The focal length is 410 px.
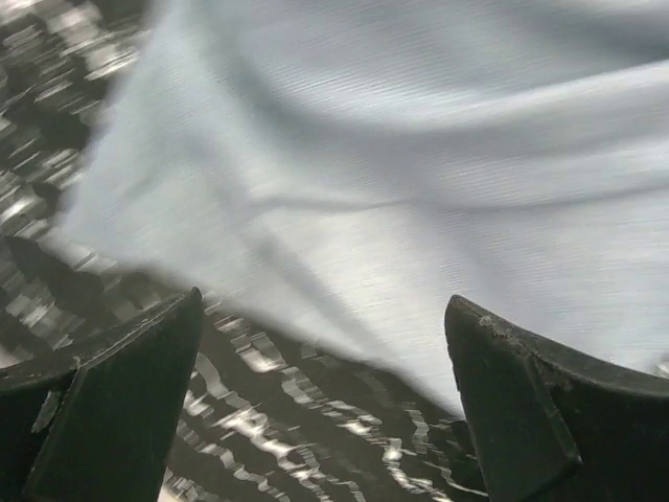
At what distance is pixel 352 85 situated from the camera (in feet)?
1.010

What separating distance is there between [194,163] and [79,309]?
0.157m

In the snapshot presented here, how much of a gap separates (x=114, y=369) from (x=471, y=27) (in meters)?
0.324

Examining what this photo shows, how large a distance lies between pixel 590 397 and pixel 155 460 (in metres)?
0.098

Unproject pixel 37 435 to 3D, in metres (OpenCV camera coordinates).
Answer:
(-0.048, 0.030, 0.066)

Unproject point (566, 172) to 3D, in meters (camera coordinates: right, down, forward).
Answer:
(0.183, -0.063, 0.312)

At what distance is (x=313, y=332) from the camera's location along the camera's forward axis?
0.337 metres

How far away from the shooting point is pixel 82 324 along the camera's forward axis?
341 millimetres

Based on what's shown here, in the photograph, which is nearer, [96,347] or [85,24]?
[96,347]

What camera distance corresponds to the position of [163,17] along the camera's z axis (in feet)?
1.003

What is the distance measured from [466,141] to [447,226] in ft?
0.216

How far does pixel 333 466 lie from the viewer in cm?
35.3

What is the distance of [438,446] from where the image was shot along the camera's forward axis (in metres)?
0.347

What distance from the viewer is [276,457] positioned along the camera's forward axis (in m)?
0.354

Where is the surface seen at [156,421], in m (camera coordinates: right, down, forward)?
(-0.043, 0.043, 0.103)

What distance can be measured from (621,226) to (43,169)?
459 millimetres

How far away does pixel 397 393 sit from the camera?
13.46 inches

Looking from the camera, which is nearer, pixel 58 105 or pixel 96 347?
pixel 96 347

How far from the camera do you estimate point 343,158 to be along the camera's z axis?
0.316m

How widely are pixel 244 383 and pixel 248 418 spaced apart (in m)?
0.032

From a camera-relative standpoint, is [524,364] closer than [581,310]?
Yes
